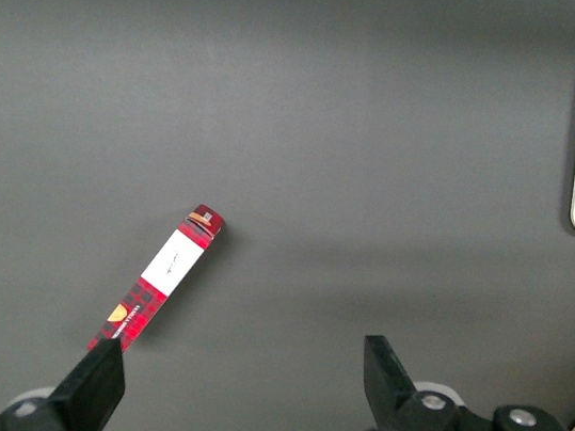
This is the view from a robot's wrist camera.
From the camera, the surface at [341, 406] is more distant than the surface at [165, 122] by 8.4 centimeters.
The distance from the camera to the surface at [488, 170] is 56.0 centimeters.
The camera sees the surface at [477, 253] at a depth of 57.8 centimeters.
